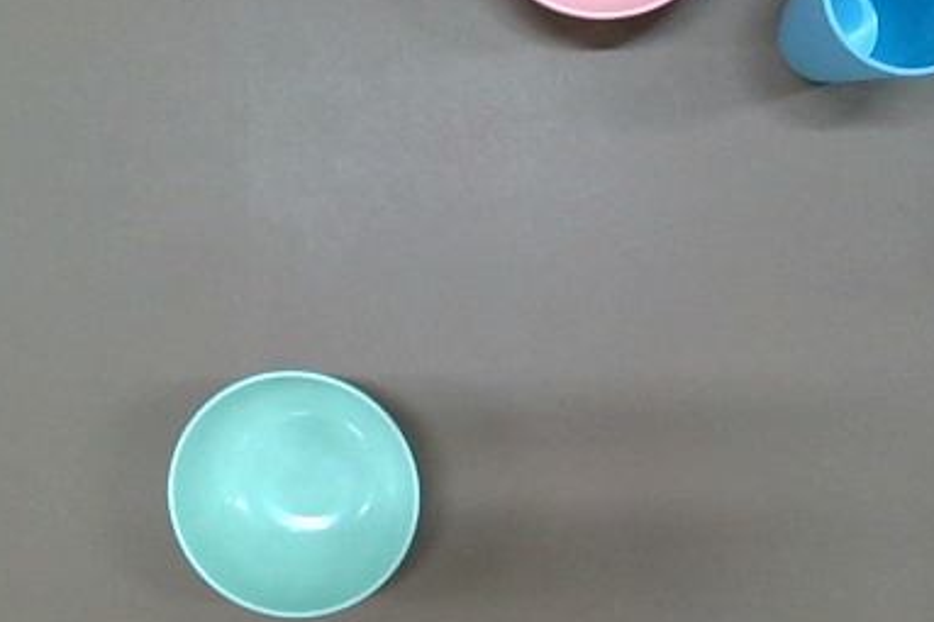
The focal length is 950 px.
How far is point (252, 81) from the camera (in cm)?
53.3
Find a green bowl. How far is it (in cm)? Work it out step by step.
Pixel: (296, 474)
Endpoints: (169, 493), (418, 493)
Apparent size = 418 − 169 = 249 px
Actual size ≈ 13.5 cm
Depth = focal length × actual size ÷ apparent size = 950 × 13.5 ÷ 249 = 51.5 cm
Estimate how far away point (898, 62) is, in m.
0.477
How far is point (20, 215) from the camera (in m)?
0.545
